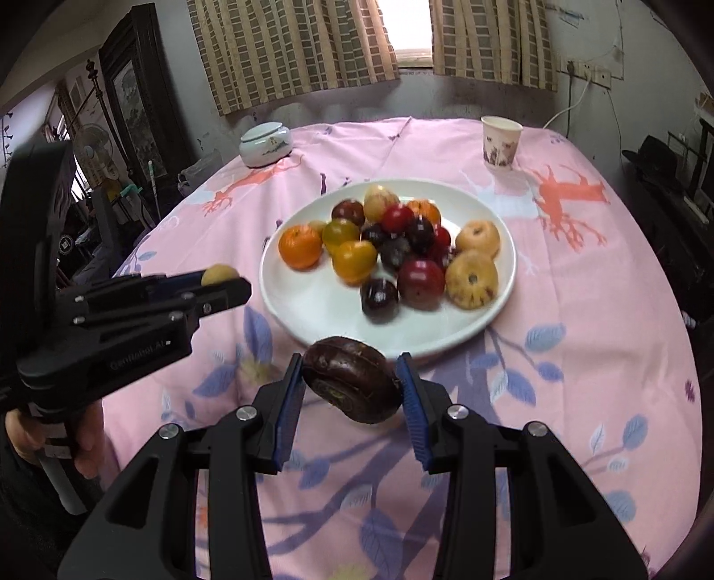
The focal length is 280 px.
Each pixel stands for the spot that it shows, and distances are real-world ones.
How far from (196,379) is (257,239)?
0.21 m

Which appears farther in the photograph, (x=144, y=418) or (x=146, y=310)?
(x=144, y=418)

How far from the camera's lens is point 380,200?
0.903ft

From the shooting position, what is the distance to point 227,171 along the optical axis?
604 millimetres

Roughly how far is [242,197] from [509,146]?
487 mm

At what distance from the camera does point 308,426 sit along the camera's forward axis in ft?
0.62

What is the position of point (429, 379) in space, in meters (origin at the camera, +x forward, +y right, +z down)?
(0.198, 0.058, 0.067)

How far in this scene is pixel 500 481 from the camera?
125 millimetres

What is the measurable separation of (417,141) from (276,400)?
1.865ft

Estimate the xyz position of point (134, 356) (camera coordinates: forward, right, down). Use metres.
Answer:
(0.079, -0.085, 0.025)

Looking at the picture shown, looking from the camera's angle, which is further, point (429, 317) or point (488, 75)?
point (488, 75)

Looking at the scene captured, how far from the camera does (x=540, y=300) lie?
21.4 centimetres

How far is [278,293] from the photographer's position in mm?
259

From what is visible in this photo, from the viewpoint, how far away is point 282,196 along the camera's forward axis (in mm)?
430

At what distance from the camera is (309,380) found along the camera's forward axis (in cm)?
11.0

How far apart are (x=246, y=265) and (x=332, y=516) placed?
28.9 centimetres

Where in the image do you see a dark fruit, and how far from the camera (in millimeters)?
[350,379], 98 millimeters

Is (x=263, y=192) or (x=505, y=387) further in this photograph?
(x=263, y=192)
